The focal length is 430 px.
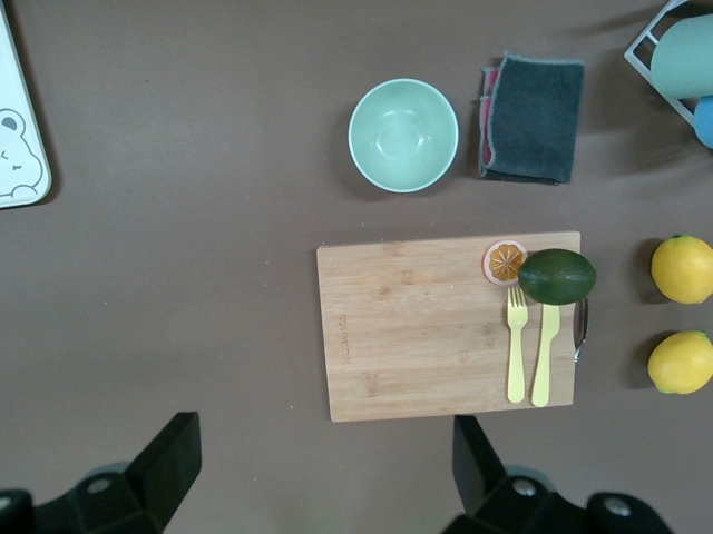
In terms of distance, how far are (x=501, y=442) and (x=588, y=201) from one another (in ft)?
1.136

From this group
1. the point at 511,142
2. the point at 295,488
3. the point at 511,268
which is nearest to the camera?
the point at 511,142

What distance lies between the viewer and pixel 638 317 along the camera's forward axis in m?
0.571

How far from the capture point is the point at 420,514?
0.624m

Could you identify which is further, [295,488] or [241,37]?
[295,488]

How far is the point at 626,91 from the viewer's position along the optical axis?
51.5 cm

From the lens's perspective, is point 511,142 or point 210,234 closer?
point 511,142

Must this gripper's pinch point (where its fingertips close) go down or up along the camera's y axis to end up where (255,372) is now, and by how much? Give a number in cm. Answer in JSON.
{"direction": "down", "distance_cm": 7.9}

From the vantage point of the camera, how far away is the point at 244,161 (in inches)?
20.66

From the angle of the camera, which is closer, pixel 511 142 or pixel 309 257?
pixel 511 142

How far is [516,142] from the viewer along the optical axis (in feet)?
1.634

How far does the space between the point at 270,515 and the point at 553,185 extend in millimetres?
600

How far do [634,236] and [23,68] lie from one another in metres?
0.771

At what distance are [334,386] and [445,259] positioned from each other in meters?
0.221

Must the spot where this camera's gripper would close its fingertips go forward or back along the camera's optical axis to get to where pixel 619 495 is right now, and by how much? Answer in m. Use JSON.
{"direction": "back", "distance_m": 0.065}

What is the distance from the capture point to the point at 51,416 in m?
0.585

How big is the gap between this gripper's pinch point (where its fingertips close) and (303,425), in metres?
0.463

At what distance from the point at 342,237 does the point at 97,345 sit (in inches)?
14.01

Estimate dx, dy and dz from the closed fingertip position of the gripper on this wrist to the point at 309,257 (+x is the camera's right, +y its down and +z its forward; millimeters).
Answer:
(-53, -74, 385)

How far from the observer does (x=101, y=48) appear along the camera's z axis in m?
0.497

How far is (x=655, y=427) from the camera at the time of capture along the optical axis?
0.603m

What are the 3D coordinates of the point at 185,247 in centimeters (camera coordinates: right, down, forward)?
(-22.0, -2.7, 54.4)

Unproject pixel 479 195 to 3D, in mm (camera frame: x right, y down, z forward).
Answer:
(150, -92, 537)

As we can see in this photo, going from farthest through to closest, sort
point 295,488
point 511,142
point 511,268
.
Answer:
point 295,488 → point 511,268 → point 511,142

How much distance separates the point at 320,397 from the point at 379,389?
8.2cm

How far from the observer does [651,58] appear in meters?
0.503

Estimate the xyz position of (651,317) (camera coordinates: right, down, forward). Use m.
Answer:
(0.390, 0.065, 0.571)
